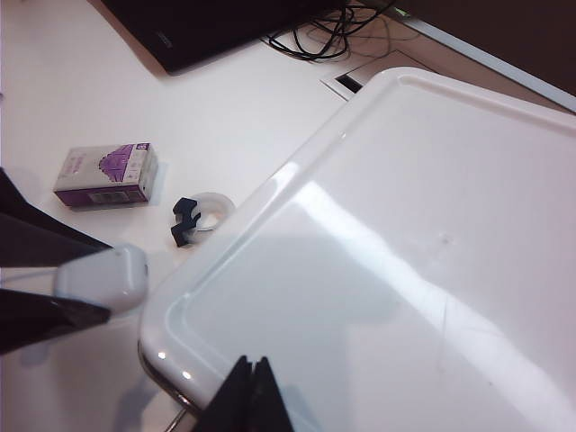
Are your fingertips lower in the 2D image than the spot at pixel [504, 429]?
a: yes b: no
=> b
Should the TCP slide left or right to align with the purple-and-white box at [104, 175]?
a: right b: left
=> b
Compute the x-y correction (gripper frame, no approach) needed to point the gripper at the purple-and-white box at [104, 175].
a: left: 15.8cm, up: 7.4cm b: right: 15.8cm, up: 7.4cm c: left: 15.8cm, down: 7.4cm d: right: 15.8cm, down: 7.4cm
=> c
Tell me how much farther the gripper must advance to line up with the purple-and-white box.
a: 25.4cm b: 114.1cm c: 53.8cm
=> a
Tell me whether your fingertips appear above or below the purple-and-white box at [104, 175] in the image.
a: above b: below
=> b
